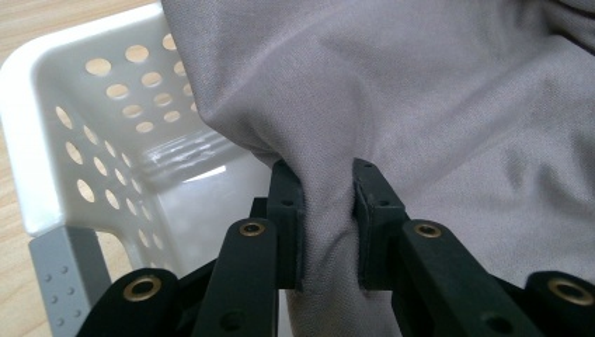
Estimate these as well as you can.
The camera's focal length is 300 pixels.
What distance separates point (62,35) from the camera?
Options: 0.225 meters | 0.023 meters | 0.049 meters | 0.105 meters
0.105 meters
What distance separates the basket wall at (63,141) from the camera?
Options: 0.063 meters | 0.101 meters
0.101 meters
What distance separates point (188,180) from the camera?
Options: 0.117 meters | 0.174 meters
0.174 meters
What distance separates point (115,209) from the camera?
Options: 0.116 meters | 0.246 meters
0.116 meters
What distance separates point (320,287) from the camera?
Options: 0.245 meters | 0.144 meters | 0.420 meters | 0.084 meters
0.084 meters
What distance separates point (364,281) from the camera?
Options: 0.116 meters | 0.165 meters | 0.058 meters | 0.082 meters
0.082 meters
